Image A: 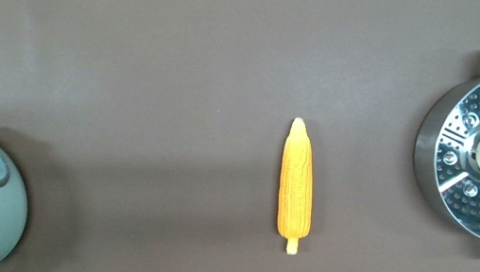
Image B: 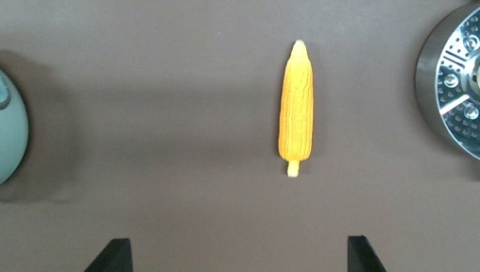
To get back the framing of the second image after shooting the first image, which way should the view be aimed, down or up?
Down

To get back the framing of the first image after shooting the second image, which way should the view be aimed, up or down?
Up

